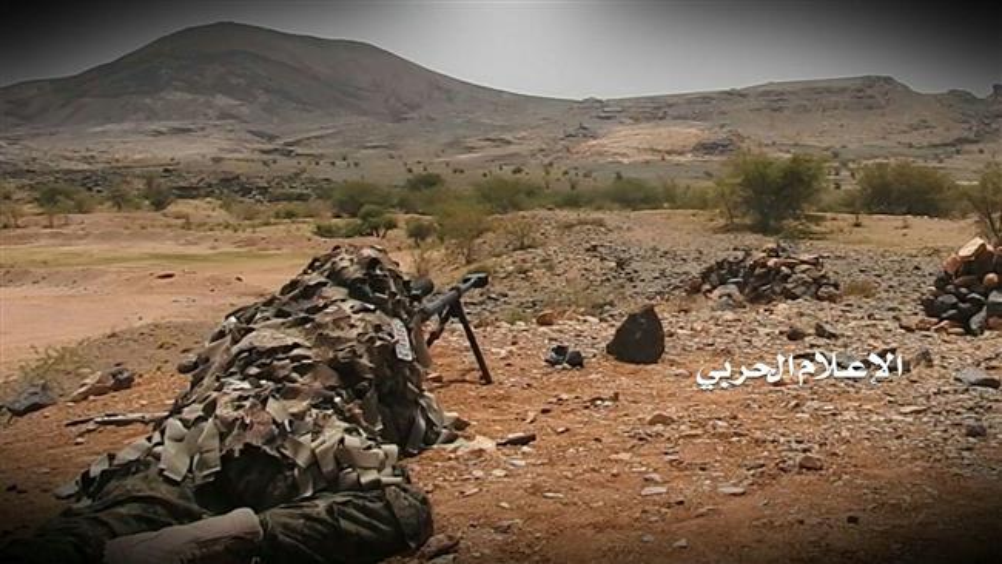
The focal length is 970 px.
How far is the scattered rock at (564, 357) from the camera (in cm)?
648.6
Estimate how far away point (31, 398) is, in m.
5.859
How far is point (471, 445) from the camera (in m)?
4.520
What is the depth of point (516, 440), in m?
4.633
